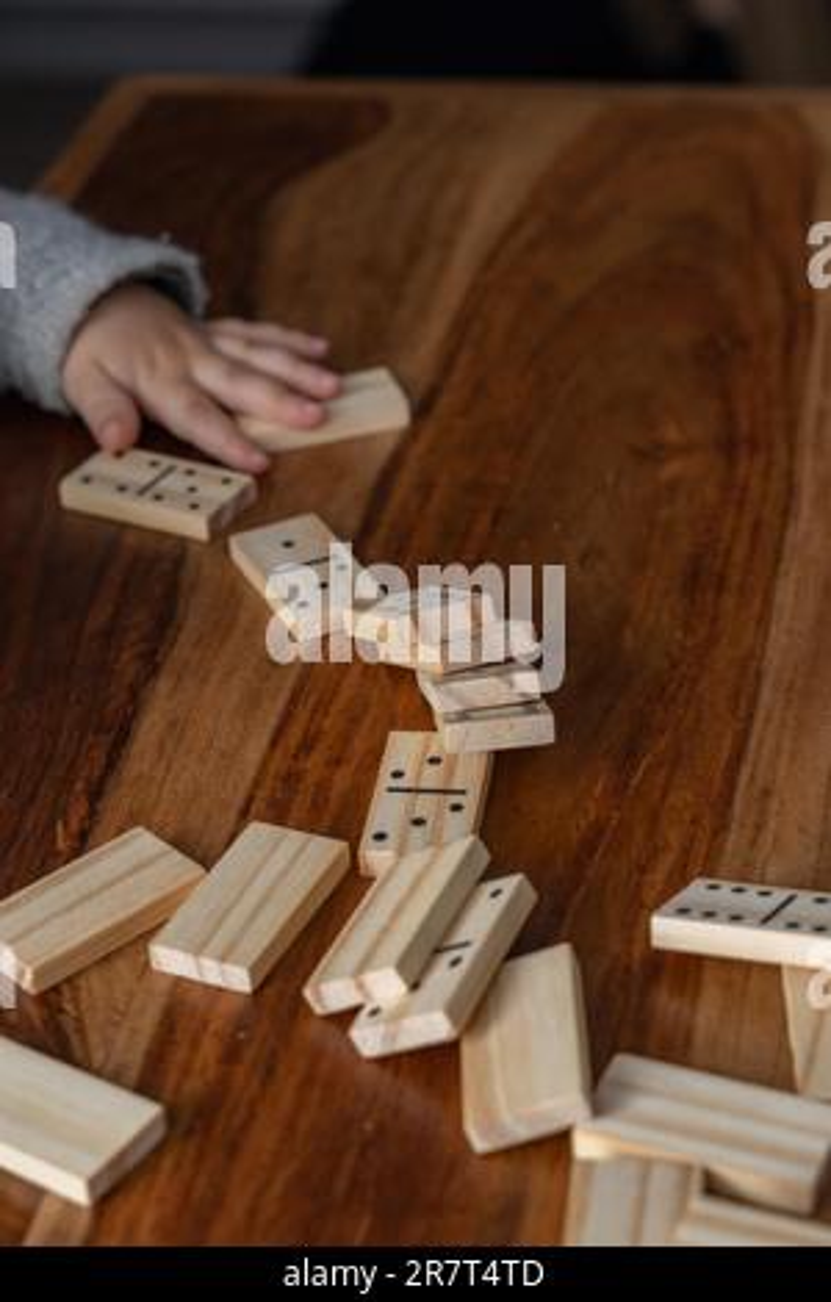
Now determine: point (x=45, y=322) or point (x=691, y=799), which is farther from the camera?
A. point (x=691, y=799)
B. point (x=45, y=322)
B. point (x=45, y=322)
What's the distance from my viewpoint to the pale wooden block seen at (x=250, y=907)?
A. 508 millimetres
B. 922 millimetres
B. 922 millimetres
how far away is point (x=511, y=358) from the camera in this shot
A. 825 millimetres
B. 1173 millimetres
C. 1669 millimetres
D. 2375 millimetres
B. 1173 millimetres
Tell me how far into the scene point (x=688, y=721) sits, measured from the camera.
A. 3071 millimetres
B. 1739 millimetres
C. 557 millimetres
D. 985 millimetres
D. 985 millimetres
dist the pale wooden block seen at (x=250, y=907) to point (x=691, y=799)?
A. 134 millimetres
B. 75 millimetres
A. 134 millimetres
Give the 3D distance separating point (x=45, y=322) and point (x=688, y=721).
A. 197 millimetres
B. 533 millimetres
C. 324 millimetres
C. 324 millimetres
